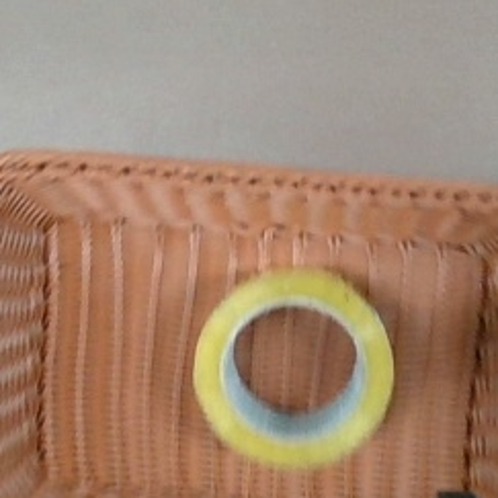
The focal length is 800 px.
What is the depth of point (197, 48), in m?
0.50
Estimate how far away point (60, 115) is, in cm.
50.4
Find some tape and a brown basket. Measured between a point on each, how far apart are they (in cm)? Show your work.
Tape: pixel (275, 439), depth ≈ 45.6 cm
Brown basket: pixel (97, 261), depth ≈ 50.4 cm
Gap in the image plane ≈ 15.0 cm
Depth gap = 50.4 - 45.6 = 4.8 cm
Distance = √(gap in the image plane² + depth gap²) = √(15.0² + 4.8²) = 15.7 cm
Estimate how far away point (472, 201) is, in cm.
43.1
